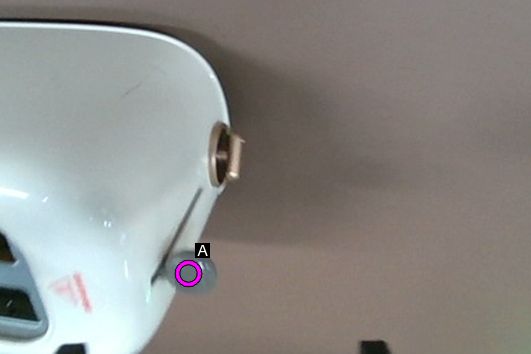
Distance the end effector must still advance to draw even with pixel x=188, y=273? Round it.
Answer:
roughly 9 centimeters
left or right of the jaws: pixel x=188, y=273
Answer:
left
